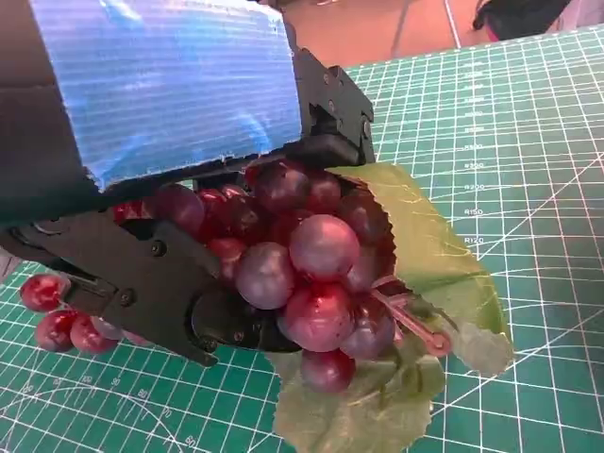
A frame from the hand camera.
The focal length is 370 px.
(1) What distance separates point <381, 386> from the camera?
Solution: Around 10.8 centimetres.
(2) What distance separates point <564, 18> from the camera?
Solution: Around 182.6 centimetres.
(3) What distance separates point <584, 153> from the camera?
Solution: Around 17.0 centimetres.
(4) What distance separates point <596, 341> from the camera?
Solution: Around 11.4 centimetres.
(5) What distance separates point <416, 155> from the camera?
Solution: Around 20.4 centimetres.
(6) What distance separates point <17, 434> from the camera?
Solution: Around 14.8 centimetres.
